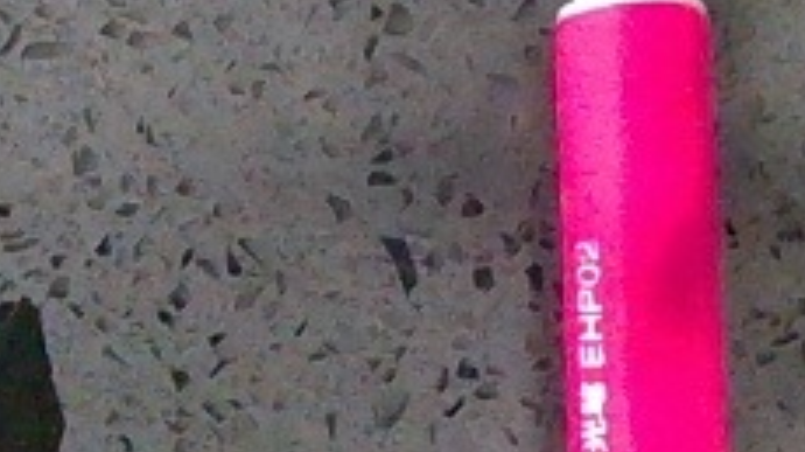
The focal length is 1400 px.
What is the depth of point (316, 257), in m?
0.136
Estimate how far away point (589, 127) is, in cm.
13.2
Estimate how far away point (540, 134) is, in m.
0.141
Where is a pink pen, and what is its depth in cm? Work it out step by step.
Pixel: (642, 261)
Edge pixels: (569, 412), (726, 406)
Apparent size = √((726 - 569)² + (412 - 406)²) = 157 px
Real size ≈ 1.4 cm
Depth = focal length × real size / apparent size = 1400 × 1.4 / 157 = 12.5 cm
